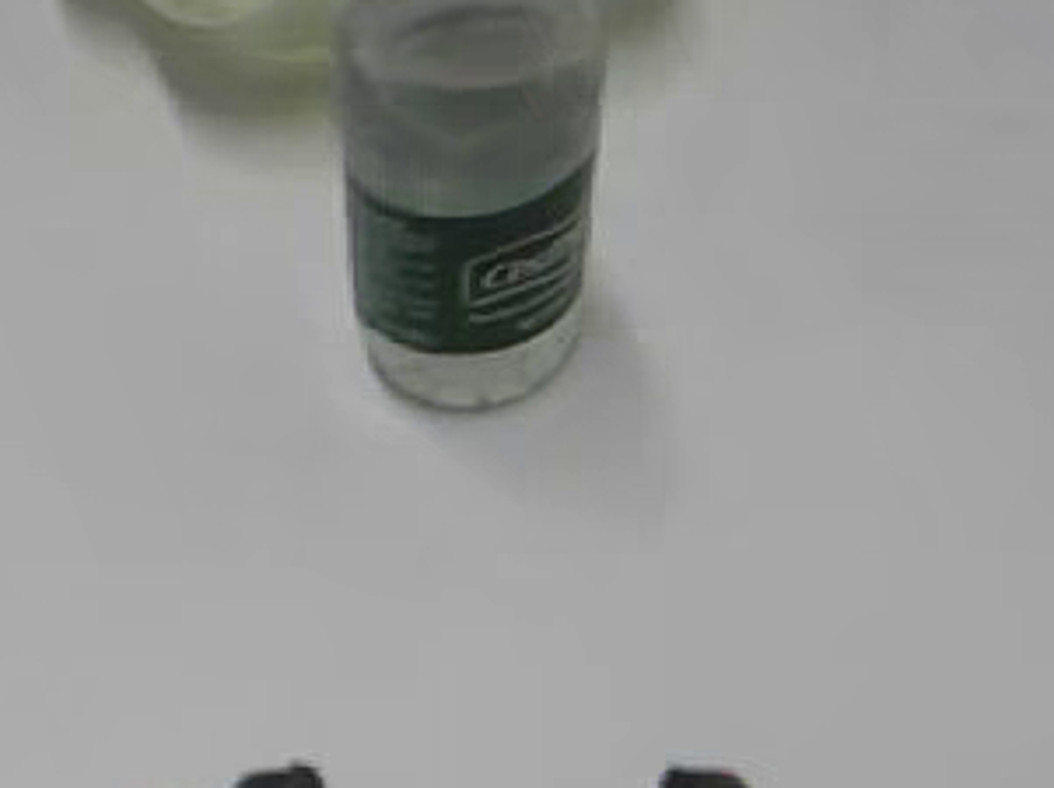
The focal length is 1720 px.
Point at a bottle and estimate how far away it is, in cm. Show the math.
Pixel: (467, 15)
Edge pixels: (337, 63), (600, 63)
Size in pixels = 600 - 337 = 263 px
Physical size: about 5.4 cm
Distance from the camera = focal length * physical size / size in pixels = 1720 * 5.4 / 263 = 35.3 cm
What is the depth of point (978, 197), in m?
0.470
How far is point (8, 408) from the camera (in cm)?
43.3
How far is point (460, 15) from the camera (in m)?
0.334
